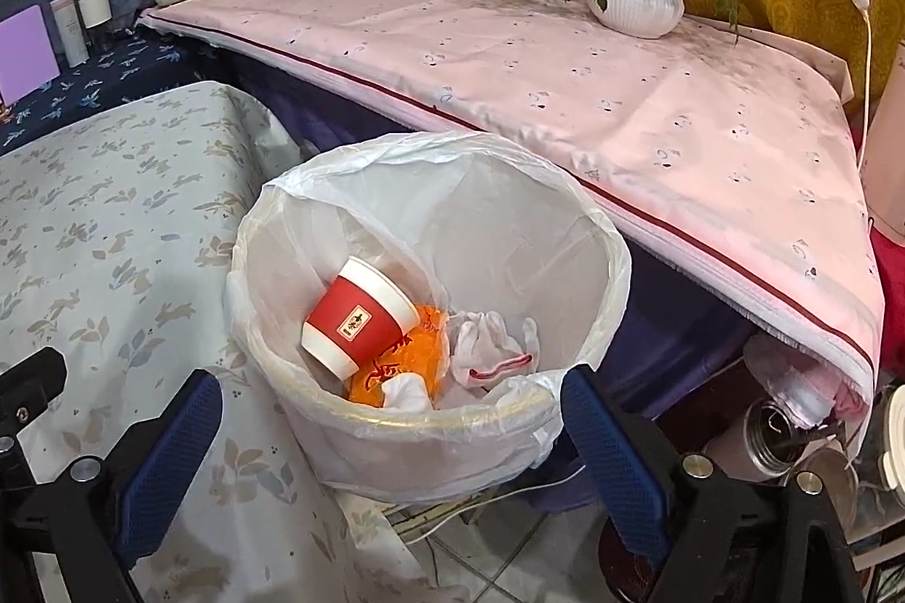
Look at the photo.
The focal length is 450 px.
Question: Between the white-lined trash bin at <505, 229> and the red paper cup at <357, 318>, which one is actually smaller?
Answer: The red paper cup

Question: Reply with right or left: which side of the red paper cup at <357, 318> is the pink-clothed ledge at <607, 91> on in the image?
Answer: Right

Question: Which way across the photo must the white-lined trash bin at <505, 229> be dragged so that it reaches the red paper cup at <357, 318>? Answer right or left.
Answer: Left

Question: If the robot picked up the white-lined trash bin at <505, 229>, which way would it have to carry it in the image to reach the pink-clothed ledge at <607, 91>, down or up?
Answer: Up

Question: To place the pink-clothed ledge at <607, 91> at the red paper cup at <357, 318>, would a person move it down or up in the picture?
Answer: Down

